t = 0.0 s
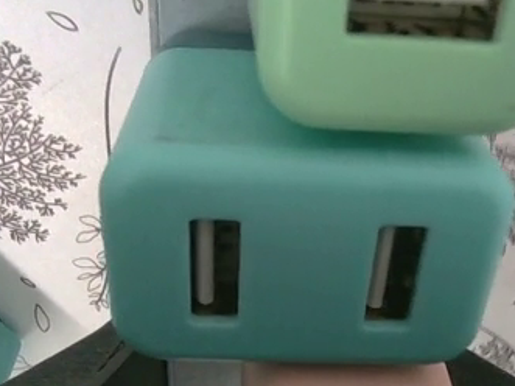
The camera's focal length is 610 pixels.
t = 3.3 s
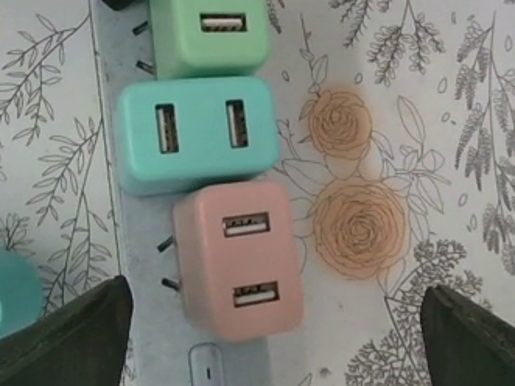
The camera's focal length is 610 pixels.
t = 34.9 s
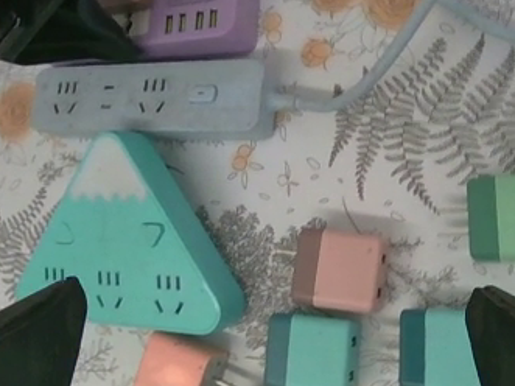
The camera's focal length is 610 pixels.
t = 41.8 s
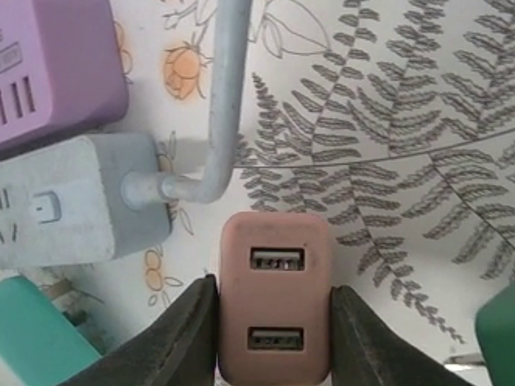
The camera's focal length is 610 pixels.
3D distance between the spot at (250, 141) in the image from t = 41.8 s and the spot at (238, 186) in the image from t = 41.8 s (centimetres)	1.6
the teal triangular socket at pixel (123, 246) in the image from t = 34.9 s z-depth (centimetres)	36.2
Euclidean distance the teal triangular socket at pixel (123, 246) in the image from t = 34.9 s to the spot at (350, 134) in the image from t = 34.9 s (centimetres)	14.8
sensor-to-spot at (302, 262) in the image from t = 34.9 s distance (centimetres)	32.6
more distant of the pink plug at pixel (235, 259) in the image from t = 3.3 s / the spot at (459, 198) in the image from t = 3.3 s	spot at (459, 198) in the image from t = 3.3 s
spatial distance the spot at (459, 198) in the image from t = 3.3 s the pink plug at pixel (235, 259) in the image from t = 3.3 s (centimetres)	12.9
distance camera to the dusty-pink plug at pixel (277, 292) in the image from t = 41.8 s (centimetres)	13.6
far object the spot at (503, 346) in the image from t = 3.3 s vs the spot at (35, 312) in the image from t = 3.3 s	spot at (35, 312) in the image from t = 3.3 s
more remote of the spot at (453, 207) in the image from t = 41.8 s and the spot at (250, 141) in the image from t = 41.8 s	spot at (250, 141) in the image from t = 41.8 s
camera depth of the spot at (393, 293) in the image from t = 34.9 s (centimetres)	32.9
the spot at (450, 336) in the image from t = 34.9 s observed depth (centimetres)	28.7
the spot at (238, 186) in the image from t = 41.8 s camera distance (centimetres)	20.0
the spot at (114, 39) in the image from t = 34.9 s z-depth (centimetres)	36.4
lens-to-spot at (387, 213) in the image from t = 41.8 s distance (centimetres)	16.5
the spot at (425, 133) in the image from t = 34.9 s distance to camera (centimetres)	33.8
